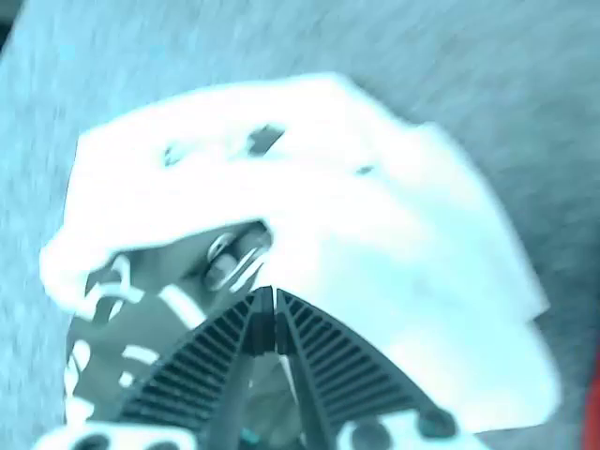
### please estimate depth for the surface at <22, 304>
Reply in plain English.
The photo places the surface at <22, 304> at a depth of 284mm.

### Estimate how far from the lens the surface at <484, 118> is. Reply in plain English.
From the look of it, the surface at <484, 118> is 242mm from the camera.

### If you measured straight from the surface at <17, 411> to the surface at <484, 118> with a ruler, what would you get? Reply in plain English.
The distance separating the surface at <17, 411> and the surface at <484, 118> is roughly 342mm.

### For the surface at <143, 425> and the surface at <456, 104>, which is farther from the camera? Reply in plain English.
When the surface at <143, 425> and the surface at <456, 104> are compared by camera distance, the farther is the surface at <456, 104>.

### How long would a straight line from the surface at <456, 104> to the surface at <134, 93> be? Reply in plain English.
The surface at <134, 93> lies at a distance from the surface at <456, 104> of about 210mm.

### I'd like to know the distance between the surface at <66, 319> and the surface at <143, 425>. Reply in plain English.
The surface at <66, 319> and the surface at <143, 425> sit about 233mm from each other.

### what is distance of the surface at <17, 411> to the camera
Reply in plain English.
The distance from the camera to the surface at <17, 411> is 274mm.

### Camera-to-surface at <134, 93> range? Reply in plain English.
The distance between the lens and the surface at <134, 93> is 291mm.

